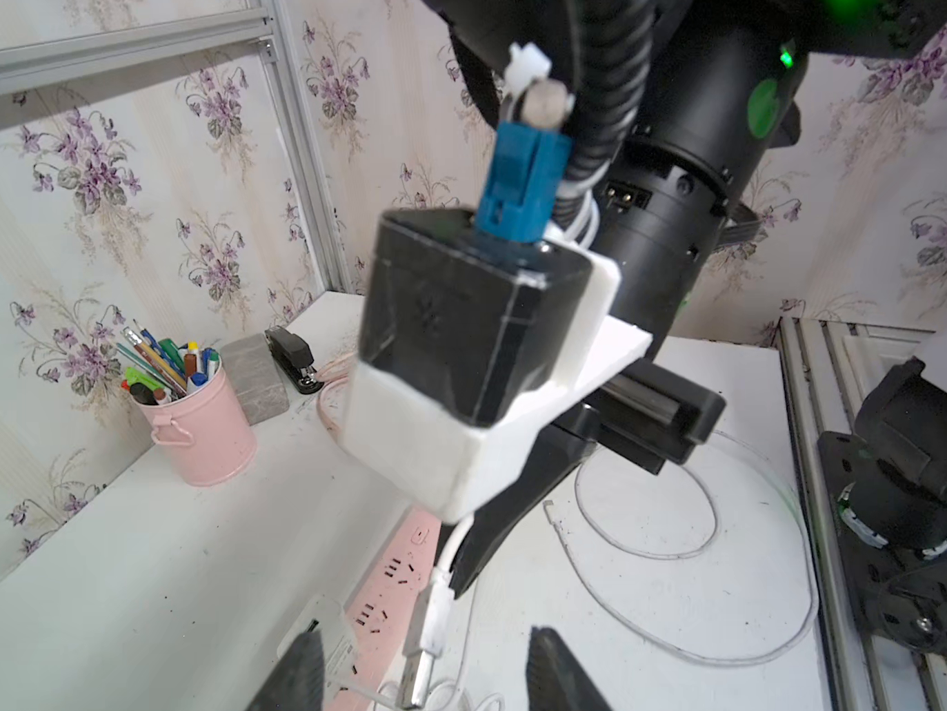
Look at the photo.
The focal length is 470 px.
What's the remaining forward stroke to the plug located at (422,655) (inches)? Digits only.
Answer: 0.8
In end-effector terms, how much left/right and up/down until the tool tip points at the plug located at (422,655) (inches)? Digits only. Positive means right and up.
Answer: -0.1, -1.2
